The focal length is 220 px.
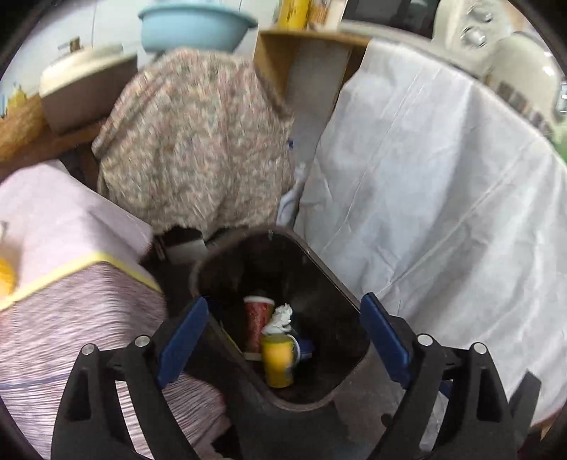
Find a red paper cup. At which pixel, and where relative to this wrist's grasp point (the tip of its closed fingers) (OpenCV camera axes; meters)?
[256, 318], offset (-0.069, 0.168, 0.383)

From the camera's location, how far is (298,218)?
62.1cm

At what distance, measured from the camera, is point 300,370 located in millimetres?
477

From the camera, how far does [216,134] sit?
0.47 meters

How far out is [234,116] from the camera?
467 millimetres

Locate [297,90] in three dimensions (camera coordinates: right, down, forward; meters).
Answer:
(0.058, -0.643, 0.794)

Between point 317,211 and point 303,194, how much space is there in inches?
3.53

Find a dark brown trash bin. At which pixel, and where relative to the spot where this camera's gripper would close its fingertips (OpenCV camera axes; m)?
(329, 279), offset (0.077, 0.038, 0.233)

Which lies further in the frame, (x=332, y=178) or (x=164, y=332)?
(x=332, y=178)

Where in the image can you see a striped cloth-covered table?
(71,318)

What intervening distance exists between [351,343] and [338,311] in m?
0.07

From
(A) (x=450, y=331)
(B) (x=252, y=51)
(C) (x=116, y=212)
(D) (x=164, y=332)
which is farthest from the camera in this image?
(B) (x=252, y=51)

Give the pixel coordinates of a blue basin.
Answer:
(195, 26)

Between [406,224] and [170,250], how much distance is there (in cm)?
77.8

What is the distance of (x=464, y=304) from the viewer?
21.2 cm

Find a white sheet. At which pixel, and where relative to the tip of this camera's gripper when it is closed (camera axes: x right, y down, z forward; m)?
(442,197), offset (0.235, -0.093, 0.126)

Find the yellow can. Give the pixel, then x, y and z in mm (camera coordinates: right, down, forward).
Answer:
(278,360), at (-13, 271, 422)

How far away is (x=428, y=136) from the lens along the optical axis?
0.24m

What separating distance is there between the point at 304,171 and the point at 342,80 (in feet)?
1.22

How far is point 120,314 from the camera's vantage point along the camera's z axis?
0.392ft

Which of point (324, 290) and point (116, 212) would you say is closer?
point (116, 212)

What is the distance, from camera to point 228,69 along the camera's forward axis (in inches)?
14.57

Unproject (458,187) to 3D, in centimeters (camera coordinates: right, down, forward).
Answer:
(24.4, -7.0, 22.7)
